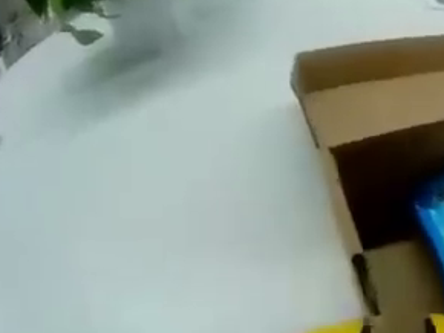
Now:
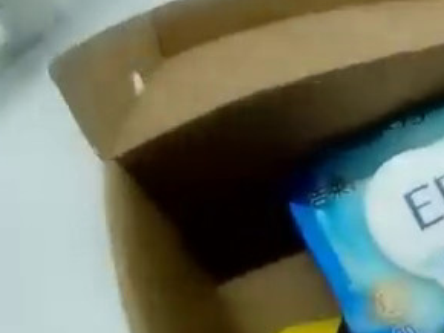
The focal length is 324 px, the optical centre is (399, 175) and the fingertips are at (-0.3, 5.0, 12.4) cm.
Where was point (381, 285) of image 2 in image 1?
out of view
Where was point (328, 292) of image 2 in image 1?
[436, 259]
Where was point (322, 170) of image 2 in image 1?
[434, 184]
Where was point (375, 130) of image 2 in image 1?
out of view
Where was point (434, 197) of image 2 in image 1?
out of view
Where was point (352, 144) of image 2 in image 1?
out of view
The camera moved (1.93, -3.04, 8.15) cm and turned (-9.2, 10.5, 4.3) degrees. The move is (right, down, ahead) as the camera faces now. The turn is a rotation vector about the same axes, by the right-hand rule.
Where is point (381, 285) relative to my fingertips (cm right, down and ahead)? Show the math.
In image 1: out of view, so can't triangulate
Depth ≈ 12.0 cm
Right of the camera = (x - centre x) × depth / focal length = (381 - 399) × 12.0 / 324 = -0.7 cm
Down from the camera = (y - centre y) × depth / focal length = (285 - 175) × 12.0 / 324 = 4.1 cm
From the fingertips = (right, down, depth) - fingertips = (-0.7, 4.1, 12.0) - (-0.3, 5.0, 12.4) = (-0.4, -0.9, -0.4) cm
If I closed now, would that point be between the fingertips? yes
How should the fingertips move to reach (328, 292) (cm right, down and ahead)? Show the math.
In image 1: (436, 259)
Lens distortion: small
Without the rotation = (436, 259) rotated by (9.2, -10.5, -4.3) degrees = (380, 204)
Parallax in y = 204 - 292 = -88 px
Pixels from centre = 204 - 175 = 29 px
Depth = (focal length × move down - pixels from centre × move ahead) / parallax = (324 × (-3.04) - 29 × 8.15) / (-88) = (-984.96 - 236.35) / (-88) = -1221.31 / (-88) = 13.9 cm
Right of the camera ≈ -3.2 cm
Down from the camera ≈ 5.4 cm
From the fingertips = (right, down, depth) - fingertips = (-3.2, 5.4, 13.9) - (-0.3, 5.0, 12.4) = (-2.9, 0.4, 1.5) cm
If I closed now, would that point be between the fingertips? maybe
